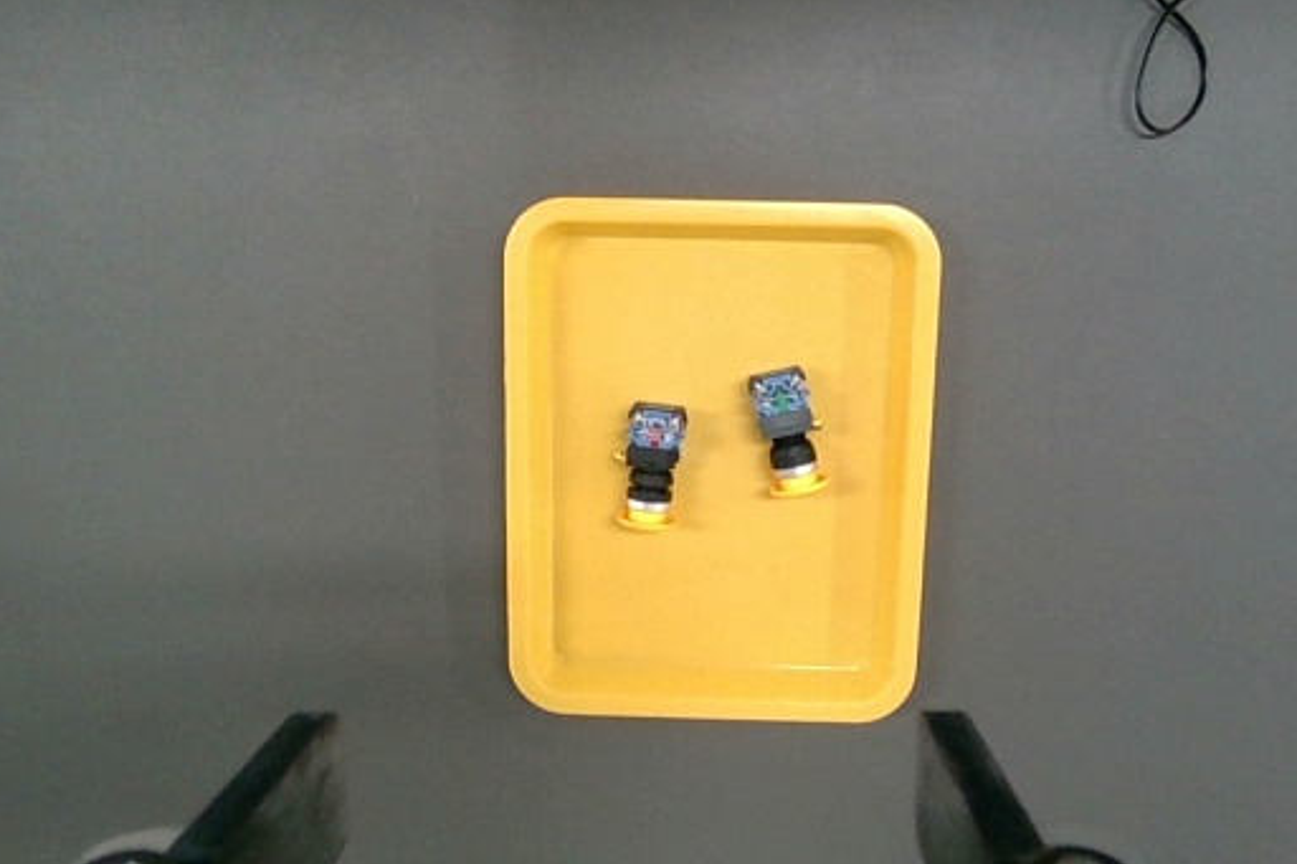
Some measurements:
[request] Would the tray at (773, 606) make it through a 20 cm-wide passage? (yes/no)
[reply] no
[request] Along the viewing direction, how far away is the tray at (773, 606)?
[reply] 65.9 cm
